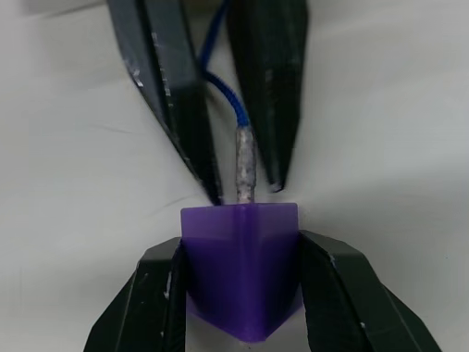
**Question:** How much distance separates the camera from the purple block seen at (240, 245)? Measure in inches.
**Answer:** 3.0 in

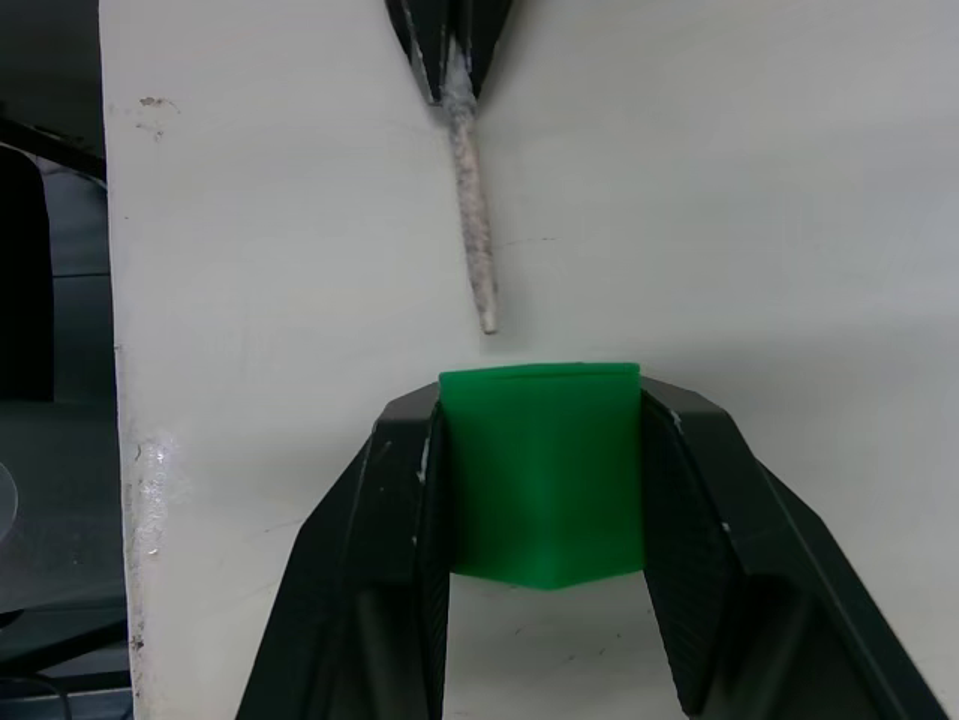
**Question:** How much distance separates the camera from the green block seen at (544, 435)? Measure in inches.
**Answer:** 3.0 in

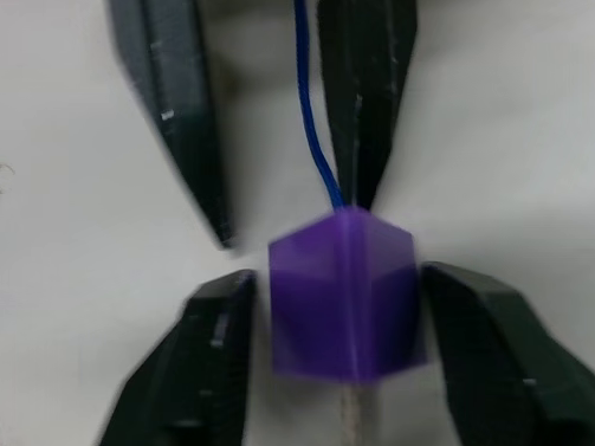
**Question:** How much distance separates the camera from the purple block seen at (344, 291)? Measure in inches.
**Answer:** 3.0 in

